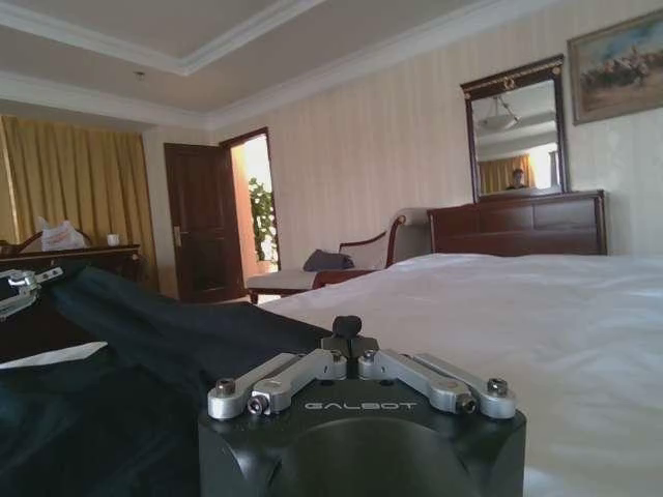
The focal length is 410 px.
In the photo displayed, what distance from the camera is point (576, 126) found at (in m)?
2.911

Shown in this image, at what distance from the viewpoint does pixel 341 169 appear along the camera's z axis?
166.17 inches

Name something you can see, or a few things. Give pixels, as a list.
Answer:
- black cloth [156,343]

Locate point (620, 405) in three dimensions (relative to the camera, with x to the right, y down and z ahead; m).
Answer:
(0.232, 0.122, 0.319)

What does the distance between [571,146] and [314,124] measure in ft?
8.128

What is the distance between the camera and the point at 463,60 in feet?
11.020

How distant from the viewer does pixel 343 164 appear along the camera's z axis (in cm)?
419.6

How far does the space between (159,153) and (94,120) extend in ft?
2.456

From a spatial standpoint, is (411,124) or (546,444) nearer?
(546,444)

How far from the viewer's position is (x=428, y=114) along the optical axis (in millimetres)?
3591

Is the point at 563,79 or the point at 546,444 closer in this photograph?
the point at 546,444

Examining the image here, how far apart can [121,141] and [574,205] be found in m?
4.989

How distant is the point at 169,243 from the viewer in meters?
4.926

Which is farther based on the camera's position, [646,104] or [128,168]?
[128,168]

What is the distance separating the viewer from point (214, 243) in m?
5.197

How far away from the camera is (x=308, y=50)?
3.744 meters

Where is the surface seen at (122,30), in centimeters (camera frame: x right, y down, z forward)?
(-169.8, -184.3, 333.9)
